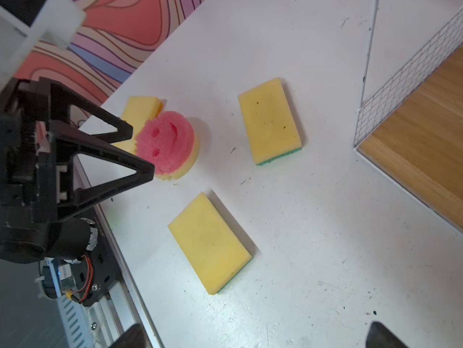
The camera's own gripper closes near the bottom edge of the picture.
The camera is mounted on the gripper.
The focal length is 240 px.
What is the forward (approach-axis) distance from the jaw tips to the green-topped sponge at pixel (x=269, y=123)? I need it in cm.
30.1 centimeters
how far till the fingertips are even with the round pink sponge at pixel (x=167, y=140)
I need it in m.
0.320 meters
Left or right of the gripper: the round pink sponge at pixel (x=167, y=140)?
left
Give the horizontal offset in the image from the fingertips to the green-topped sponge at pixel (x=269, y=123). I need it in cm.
1.9 centimeters to the right
